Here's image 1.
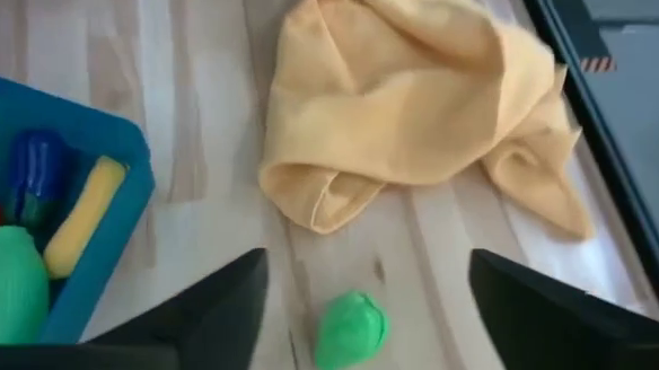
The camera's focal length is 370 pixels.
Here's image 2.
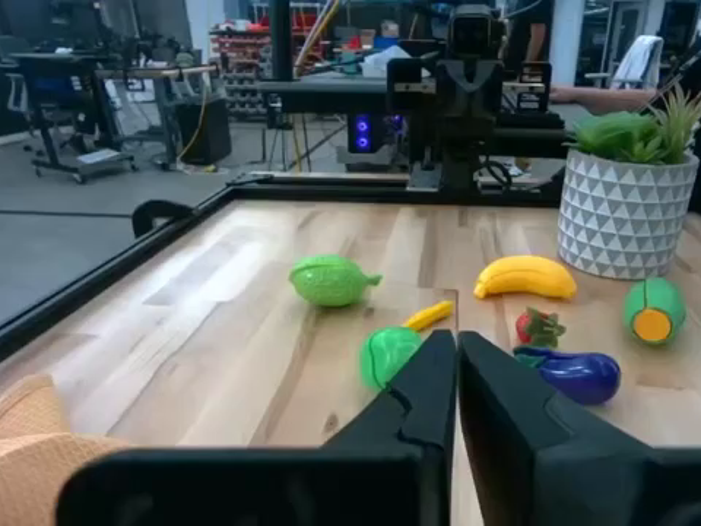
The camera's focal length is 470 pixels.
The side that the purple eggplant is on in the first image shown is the left.
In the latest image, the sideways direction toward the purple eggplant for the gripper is right.
